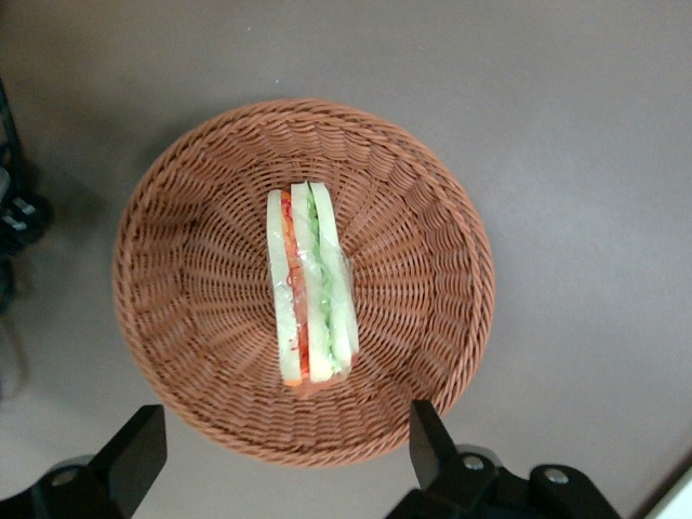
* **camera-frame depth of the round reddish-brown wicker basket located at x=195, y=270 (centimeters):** 36
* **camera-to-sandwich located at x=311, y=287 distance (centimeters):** 27
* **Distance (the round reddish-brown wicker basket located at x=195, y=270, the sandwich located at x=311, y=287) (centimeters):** 14
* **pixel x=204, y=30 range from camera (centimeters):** 33
